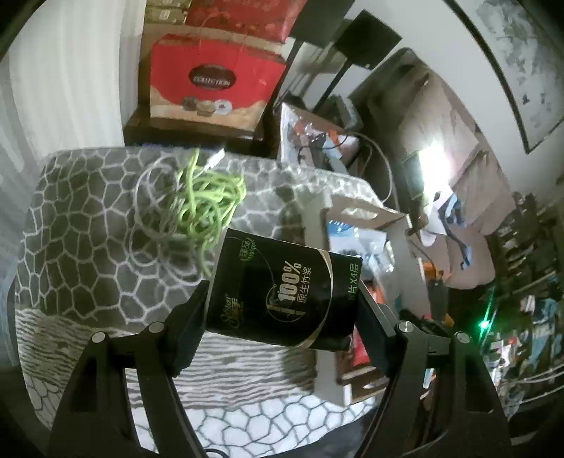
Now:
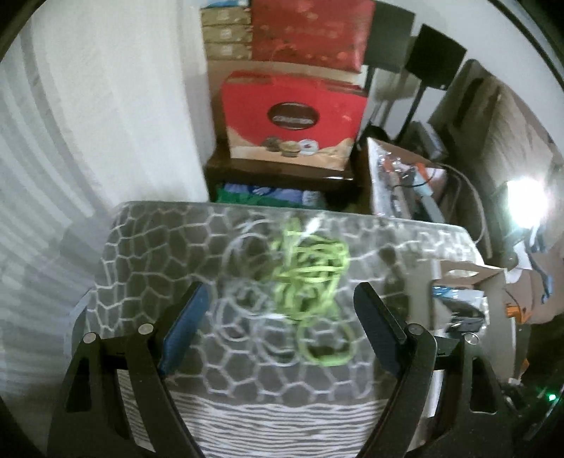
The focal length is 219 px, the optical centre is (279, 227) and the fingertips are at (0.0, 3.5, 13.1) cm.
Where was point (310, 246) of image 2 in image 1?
[211, 177]
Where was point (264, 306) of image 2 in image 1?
[169, 231]
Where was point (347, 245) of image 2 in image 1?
[246, 181]
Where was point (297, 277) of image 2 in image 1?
[197, 200]
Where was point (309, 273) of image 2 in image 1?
[208, 198]
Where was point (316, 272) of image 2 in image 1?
[214, 197]
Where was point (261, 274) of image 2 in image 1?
[167, 203]
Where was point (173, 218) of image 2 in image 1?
[94, 161]
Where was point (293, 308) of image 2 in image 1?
[193, 230]
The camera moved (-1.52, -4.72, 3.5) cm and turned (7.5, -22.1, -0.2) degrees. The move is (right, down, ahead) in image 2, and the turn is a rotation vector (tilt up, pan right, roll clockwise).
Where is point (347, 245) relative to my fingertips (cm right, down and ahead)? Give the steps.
In image 1: (246, 181)
Lens distortion: small
Without the rotation = (246, 181) rotated by (-7.5, 22.1, 0.2) degrees = (332, 210)
Parallax in y = 210 − 245 = -35 px
Pixels from centre = 210 − 227 = -17 px
Depth = (focal length × move down − pixels from centre × move ahead) / parallax = (219 × (-4.72) − (-17) × 3.5) / (-35) = (-1033.68 − (-59.5)) / (-35) = -974.18 / (-35) = 27.8 cm
Right of the camera ≈ 8.9 cm
Down from the camera ≈ 2.3 cm
Offset = (right, down, depth) − fingertips = (8.9, 2.3, 27.8) − (0.0, 3.5, 13.1) = (8.9, -1.2, 14.7) cm
Would closing now pinch that exact spot? no
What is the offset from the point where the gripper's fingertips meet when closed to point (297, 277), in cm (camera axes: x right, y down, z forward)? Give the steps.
In image 1: (197, 200)
Lens distortion: small
Without the rotation = (197, 200) rotated by (-7.5, 22.1, 0.2) degrees = (285, 230)
Parallax in y = 230 − 277 = -47 px
Pixels from centre = 230 − 227 = 3 px
Depth = (focal length × move down − pixels from centre × move ahead) / parallax = (219 × (-4.72) − 3 × 3.5) / (-47) = (-1033.68 − 10.5) / (-47) = -1044.18 / (-47) = 22.2 cm
Right of the camera = (x − centre x) × depth / focal length = (297 − 279) × 22.2 / 219 = 1.8 cm
Down from the camera = (y − centre y) × depth / focal length = (277 − 227) × 22.2 / 219 = 5.1 cm
Offset = (right, down, depth) − fingertips = (1.8, 5.1, 22.2) − (0.0, 3.5, 13.1) = (1.8, 1.6, 9.1) cm
Would closing now pinch that exact spot? no
